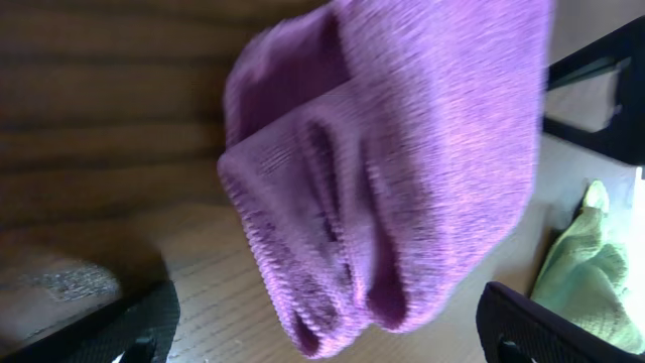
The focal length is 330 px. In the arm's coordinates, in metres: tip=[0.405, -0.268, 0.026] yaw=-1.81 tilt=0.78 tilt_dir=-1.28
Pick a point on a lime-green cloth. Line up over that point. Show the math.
Lime-green cloth: at (578, 290)
Going straight down, the gripper lands at: (285, 278)
Error right in the picture ≈ 0.304 m
Error up in the picture ≈ -0.080 m
Picture right, in the arm's axes = (cos(yaw), sin(yaw)) = (cos(-1.81), sin(-1.81)) = (-0.237, -0.972)
Picture up, in the arm's axes = (-sin(yaw), cos(yaw)) = (0.972, -0.237)
Move = error right · picture right + error up · picture up = 0.304 · (-0.237, -0.972) + (-0.080) · (0.972, -0.237) = (-0.150, -0.277) m
Goal = tip + move = (0.405, -0.268) + (-0.150, -0.277) = (0.255, -0.545) m
Distance to move = √((-0.150)² + (-0.277)²) = 0.315 m
Lined up before moving (within 0.02 m)? 0.315 ≥ 0.02, so no
